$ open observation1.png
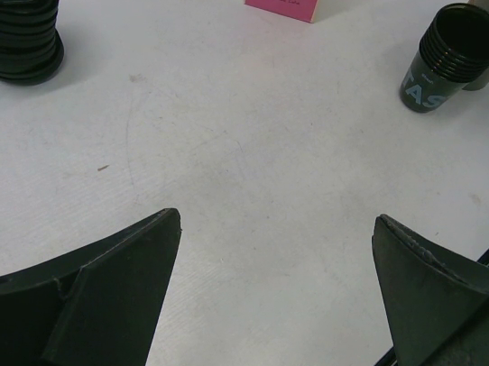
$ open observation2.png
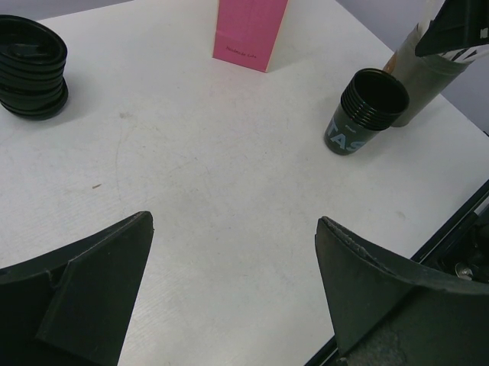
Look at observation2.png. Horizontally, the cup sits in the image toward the right.
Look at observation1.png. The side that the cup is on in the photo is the right.
